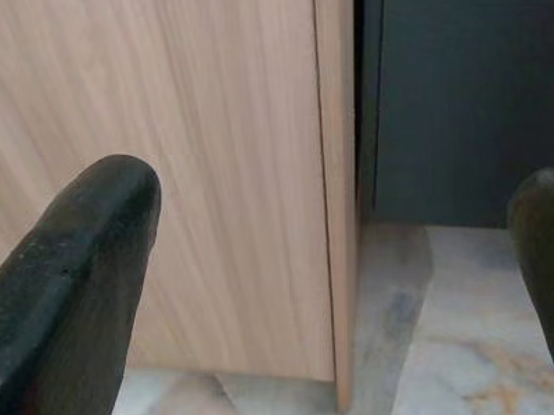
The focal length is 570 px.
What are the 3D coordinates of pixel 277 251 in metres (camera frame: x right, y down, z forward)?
(0.001, 0.042, 0.562)

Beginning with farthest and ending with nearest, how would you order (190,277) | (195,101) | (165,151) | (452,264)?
(452,264), (190,277), (165,151), (195,101)

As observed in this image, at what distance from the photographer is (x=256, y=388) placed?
85.3 centimetres

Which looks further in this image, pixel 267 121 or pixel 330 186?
pixel 330 186

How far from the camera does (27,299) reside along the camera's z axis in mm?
63

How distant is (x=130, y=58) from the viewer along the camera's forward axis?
0.420m

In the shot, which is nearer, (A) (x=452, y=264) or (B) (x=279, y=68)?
(B) (x=279, y=68)

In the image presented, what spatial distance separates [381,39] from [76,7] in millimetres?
296

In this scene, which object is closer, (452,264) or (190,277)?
(190,277)

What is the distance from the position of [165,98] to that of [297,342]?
0.366m

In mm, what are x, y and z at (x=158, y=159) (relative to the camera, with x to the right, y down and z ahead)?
(-104, -42, 495)

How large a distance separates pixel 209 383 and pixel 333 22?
0.639 m

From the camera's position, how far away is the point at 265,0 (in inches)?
14.45

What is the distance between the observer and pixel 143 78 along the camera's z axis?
0.431m

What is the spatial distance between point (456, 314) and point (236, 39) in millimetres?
666

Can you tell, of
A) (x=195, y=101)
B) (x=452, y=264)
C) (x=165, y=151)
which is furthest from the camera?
(x=452, y=264)

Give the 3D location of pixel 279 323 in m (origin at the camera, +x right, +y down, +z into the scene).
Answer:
(0.002, 0.133, 0.662)

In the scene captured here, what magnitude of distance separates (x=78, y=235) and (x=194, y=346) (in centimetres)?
68.8

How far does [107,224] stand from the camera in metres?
0.079

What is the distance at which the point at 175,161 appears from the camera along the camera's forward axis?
0.493 m

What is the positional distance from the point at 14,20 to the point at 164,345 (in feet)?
1.523

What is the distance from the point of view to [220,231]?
0.554 meters

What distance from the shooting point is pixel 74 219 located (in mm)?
79
